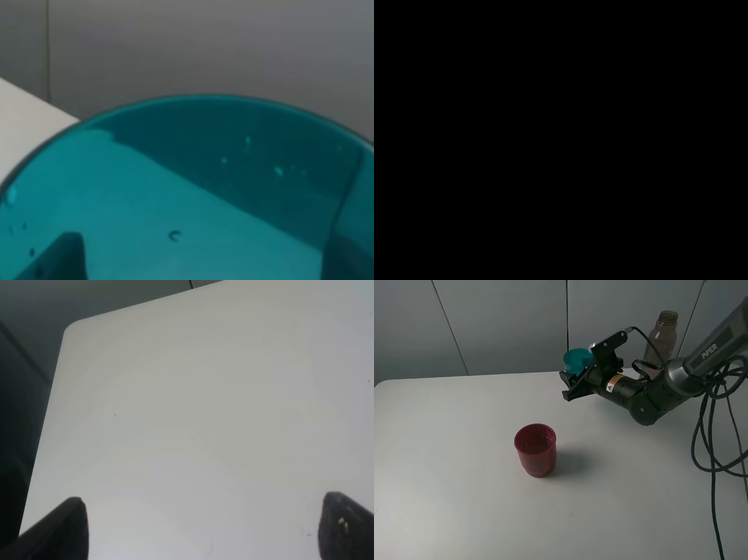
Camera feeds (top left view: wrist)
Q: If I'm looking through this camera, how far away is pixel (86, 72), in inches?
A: 21.4 in
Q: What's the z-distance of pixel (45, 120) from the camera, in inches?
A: 14.7 in
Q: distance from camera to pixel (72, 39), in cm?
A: 52.8 cm
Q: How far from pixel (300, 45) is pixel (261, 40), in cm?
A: 3.7 cm
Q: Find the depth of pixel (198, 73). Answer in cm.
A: 47.0 cm
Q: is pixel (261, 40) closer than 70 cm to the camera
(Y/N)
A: Y
